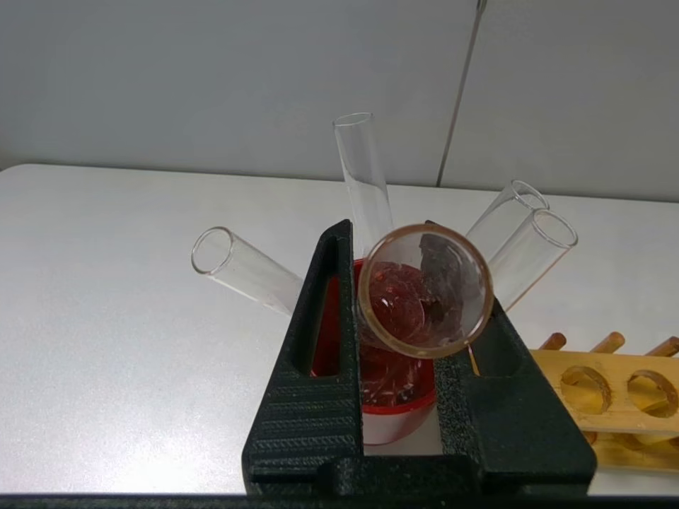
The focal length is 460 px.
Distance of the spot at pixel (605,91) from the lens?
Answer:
30.9cm
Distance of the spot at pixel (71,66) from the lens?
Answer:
33.4cm
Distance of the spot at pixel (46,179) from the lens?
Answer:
40.7cm
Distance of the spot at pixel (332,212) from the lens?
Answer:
38.1cm
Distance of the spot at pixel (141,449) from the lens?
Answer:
27.6cm
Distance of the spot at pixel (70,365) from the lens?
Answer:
30.7cm
